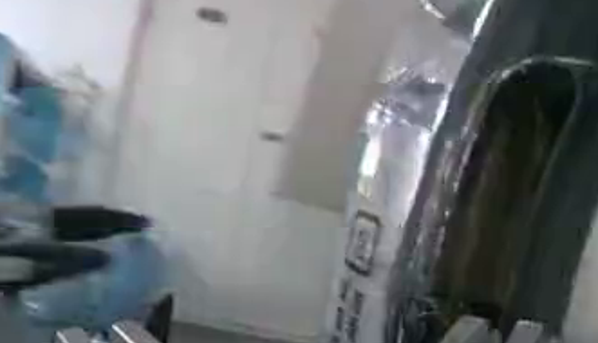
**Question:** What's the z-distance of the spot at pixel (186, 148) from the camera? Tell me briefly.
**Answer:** Somewhere near 3.07 meters.

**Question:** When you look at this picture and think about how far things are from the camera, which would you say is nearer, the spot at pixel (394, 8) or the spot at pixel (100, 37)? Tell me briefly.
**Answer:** the spot at pixel (394, 8)

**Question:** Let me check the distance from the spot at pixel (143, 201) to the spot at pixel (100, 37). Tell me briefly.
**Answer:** Around 0.88 meters.

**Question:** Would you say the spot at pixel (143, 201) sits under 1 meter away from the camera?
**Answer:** No

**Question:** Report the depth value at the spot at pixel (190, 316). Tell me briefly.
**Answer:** It's about 3.07 meters away.

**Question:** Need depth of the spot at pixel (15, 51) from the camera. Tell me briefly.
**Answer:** 2.77 meters from the camera.

